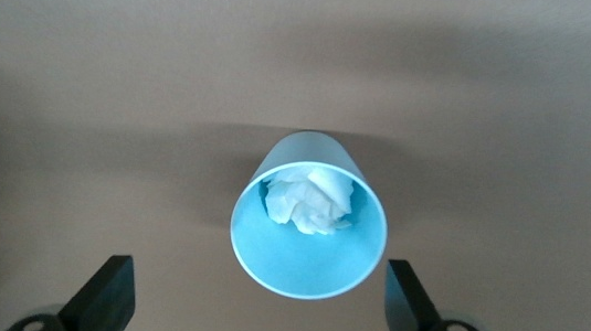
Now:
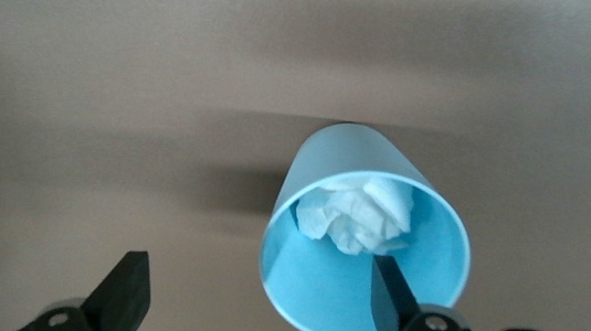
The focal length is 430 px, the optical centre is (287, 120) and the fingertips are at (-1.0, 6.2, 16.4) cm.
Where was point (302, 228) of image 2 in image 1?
[270, 215]
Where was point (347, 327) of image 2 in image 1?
[303, 286]
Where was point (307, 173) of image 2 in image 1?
[266, 167]
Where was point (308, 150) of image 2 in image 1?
[273, 152]
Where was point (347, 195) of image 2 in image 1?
[301, 185]
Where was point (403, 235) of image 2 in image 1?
[347, 216]
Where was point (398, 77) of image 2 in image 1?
[347, 92]
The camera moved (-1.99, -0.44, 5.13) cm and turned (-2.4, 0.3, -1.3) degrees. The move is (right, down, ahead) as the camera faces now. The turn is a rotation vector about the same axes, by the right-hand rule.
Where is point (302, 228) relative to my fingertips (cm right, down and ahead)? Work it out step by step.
Match in image 1: (270, 215)
Lens distortion: small
With the camera's turn undone = (270, 215) rotated by (2.4, -0.3, 1.3) degrees = (266, 196)
Parallax in x = 266 − 302 = -36 px
Pixels from centre = 266 − 287 = -21 px
Depth = (focal length × move right − pixels from centre × move ahead) / parallax = (430 × (-1.99) − (-21) × 5.13) / (-36) = (-855.7 − (-107.73)) / (-36) = -747.97 / (-36) = 20.8 cm
Right of the camera = (x − centre x) × depth / focal length = (302 − 287) × 20.8 / 430 = 0.7 cm
Down from the camera = (y − centre y) × depth / focal length = (228 − 120) × 20.8 / 430 = 5.2 cm
From the fingertips = (right, down, depth) − fingertips = (0.7, 5.2, 20.8) − (-1.0, 6.2, 16.4) = (1.7, -1.0, 4.4) cm
Would the fingertips close on that exact spot? no
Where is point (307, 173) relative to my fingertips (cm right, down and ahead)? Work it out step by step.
Match in image 1: (266, 167)
Lens distortion: small
With the camera's turn undone = (266, 167) rotated by (2.4, -0.3, 1.3) degrees = (263, 148)
Parallax in x = 263 − 307 = -44 px
Pixels from centre = 263 − 287 = -24 px
Depth = (focal length × move right − pixels from centre × move ahead) / parallax = (430 × (-1.99) − (-24) × 5.13) / (-44) = (-855.7 − (-123.12)) / (-44) = -732.58 / (-44) = 16.6 cm
Right of the camera = (x − centre x) × depth / focal length = (307 − 287) × 16.6 / 430 = 0.8 cm
Down from the camera = (y − centre y) × depth / focal length = (173 − 120) × 16.6 / 430 = 2.0 cm
From the fingertips = (right, down, depth) − fingertips = (0.8, 2.0, 16.6) − (-1.0, 6.2, 16.4) = (1.8, -4.2, 0.2) cm
Would the fingertips close on that exact spot? no
